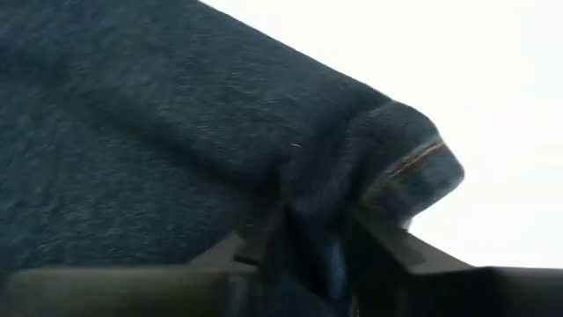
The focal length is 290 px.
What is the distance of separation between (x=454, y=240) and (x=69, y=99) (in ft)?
0.491

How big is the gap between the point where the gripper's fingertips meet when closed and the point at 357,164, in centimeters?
2.7

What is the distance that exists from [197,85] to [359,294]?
0.086 metres

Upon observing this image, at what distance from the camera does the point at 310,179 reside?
9.7 centimetres

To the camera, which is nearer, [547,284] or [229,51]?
[547,284]

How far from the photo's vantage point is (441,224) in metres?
0.103

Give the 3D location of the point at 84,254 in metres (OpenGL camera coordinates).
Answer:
(-0.068, -0.033, -0.097)

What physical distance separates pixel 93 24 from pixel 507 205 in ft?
0.532

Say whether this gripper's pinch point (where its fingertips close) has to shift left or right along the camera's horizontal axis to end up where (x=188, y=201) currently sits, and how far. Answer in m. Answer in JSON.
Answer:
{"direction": "left", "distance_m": 0.044}

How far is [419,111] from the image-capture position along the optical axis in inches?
3.75

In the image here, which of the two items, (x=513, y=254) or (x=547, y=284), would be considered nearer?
(x=547, y=284)

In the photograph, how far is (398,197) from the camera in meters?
0.093

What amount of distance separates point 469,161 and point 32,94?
156mm

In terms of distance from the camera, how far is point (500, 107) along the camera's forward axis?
9.7 centimetres

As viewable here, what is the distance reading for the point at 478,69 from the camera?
94 mm

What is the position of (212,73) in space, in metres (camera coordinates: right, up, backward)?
(-0.025, 0.031, -0.102)

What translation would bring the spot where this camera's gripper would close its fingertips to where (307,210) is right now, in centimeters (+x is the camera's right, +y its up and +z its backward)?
(-0.2, 0.2, 1.4)

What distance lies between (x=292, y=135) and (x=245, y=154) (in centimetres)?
1.8

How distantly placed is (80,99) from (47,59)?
0.057 feet

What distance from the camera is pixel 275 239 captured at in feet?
0.247

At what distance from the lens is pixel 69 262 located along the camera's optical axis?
0.317ft

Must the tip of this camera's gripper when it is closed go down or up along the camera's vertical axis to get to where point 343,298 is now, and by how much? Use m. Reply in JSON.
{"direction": "down", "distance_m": 0.030}

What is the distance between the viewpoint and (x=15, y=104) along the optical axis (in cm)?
9.9

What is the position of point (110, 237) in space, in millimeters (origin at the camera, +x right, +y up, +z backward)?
(-60, -27, -98)
